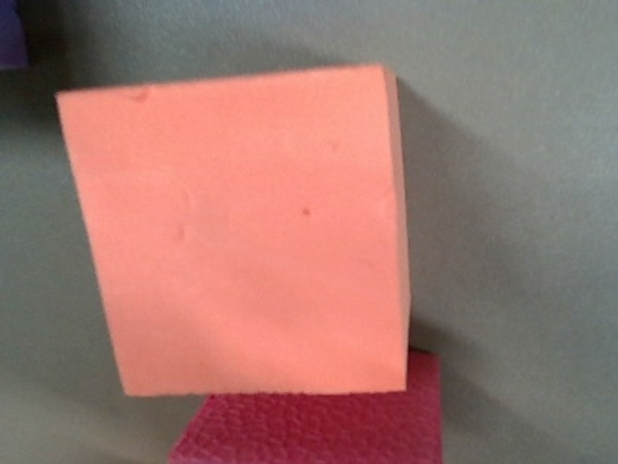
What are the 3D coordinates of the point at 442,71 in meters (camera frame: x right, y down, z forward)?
(0.035, -0.042, 0.157)

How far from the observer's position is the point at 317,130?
0.347ft

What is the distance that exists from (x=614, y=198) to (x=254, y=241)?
0.103 m

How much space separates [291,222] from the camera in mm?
111

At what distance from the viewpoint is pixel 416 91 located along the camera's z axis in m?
0.159

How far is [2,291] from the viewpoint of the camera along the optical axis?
0.194 meters

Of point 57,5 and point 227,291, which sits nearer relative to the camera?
point 227,291

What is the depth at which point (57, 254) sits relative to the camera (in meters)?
0.188

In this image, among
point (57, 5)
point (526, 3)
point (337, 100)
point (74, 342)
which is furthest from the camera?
point (74, 342)

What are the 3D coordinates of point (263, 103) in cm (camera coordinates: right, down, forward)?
(-0.8, -2.2, 10.6)

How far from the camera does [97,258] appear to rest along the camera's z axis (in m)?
0.118

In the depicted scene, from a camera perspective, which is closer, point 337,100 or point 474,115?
point 337,100

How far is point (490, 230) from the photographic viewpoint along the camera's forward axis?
0.163m

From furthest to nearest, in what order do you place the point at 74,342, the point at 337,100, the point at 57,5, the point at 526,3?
the point at 74,342 > the point at 57,5 > the point at 526,3 > the point at 337,100

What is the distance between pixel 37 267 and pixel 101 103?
98 millimetres

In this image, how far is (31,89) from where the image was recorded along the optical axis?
0.582 ft

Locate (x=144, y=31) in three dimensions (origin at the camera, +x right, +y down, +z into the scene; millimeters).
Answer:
(-44, -54, 168)

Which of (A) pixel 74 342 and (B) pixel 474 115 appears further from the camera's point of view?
(A) pixel 74 342

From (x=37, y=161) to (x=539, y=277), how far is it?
150 millimetres

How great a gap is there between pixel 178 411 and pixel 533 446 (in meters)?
0.114

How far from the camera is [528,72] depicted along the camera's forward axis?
153 mm
